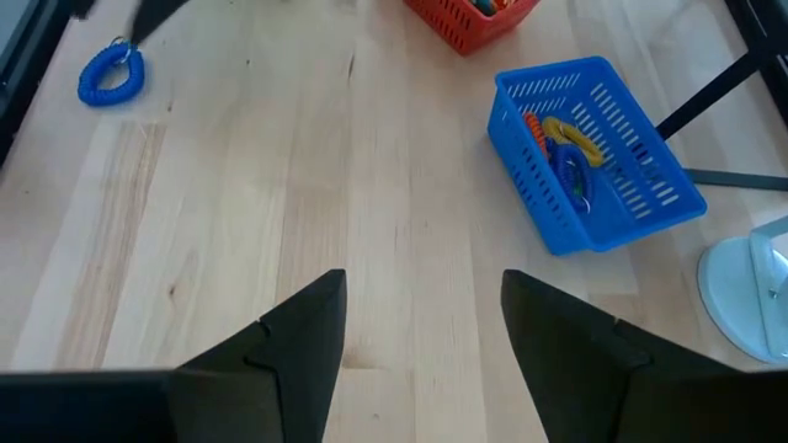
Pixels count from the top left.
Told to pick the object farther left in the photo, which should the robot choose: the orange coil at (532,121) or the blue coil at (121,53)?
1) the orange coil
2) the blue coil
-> 2) the blue coil
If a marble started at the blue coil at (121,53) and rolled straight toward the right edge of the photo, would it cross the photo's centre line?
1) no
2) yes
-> 2) yes
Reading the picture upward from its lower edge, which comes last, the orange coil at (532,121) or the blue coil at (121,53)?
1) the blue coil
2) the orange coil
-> 1) the blue coil
